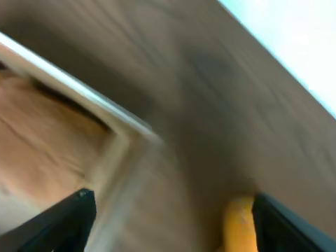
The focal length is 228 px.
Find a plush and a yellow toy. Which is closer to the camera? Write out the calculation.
Plush: pixel (28, 150), depth ≈ 21.9 cm
Yellow toy: pixel (241, 224), depth ≈ 26.0 cm
Comparison: 21.9 < 26.0
Closer to the camera: plush
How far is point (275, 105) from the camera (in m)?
0.366
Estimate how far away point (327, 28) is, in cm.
36.4
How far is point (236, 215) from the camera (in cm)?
27.1
